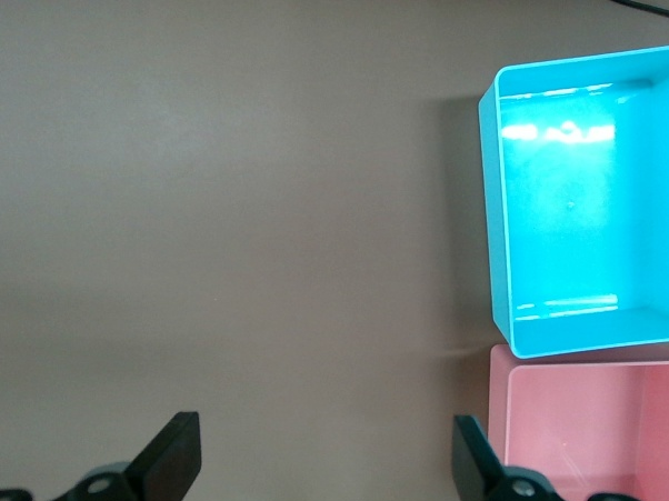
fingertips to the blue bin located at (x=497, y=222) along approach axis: 13.6 inches
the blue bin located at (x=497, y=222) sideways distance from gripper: 6.9 inches right
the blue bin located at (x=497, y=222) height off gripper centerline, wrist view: 2.9 inches up
